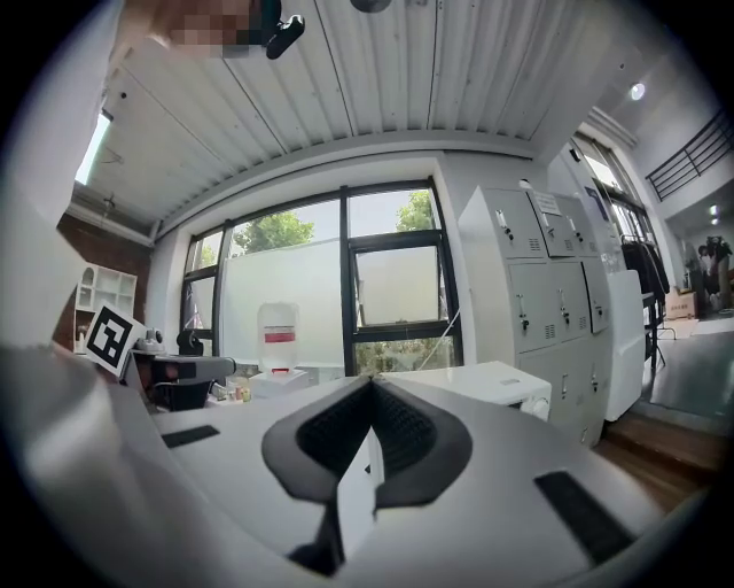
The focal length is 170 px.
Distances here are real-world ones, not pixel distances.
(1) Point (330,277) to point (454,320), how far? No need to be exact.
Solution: 1.2 meters
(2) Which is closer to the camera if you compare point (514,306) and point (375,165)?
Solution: point (514,306)
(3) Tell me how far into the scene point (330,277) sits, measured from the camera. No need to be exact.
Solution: 1.6 meters
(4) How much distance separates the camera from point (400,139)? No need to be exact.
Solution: 1.3 meters
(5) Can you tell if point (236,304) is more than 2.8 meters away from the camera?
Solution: no
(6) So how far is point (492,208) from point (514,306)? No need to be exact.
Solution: 0.5 meters
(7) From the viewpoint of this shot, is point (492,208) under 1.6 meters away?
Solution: yes
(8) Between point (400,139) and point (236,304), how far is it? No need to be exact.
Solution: 2.4 meters
